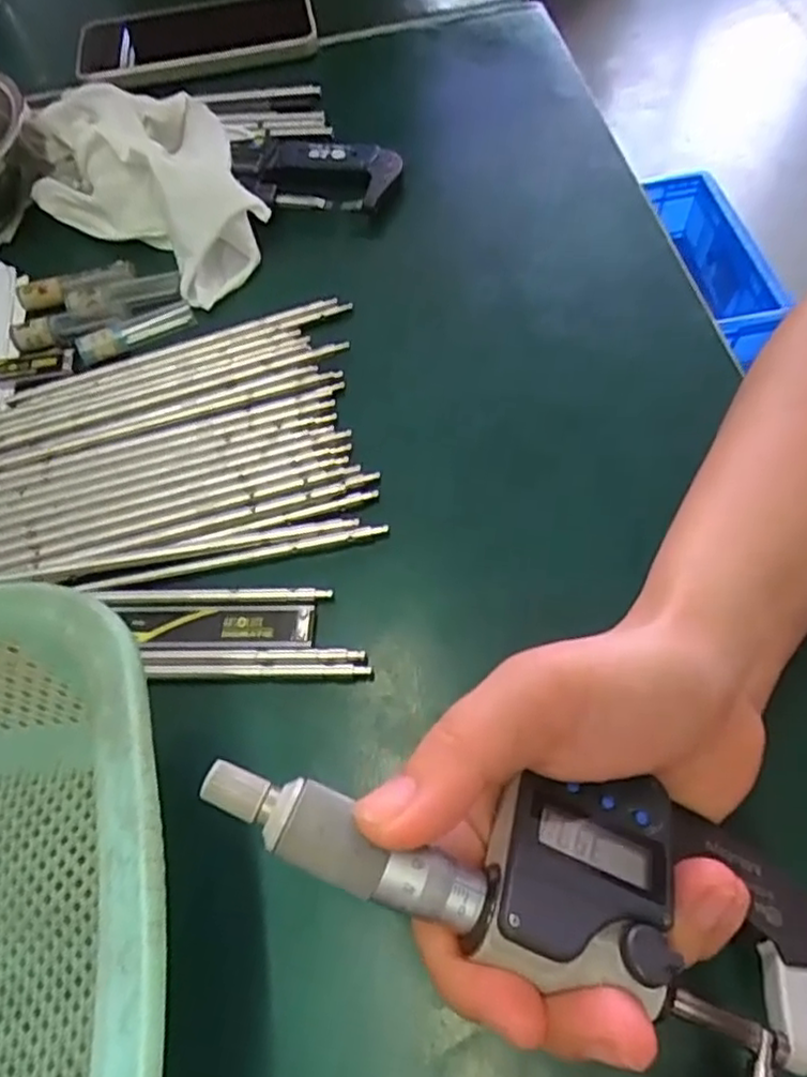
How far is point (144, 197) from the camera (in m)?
0.361
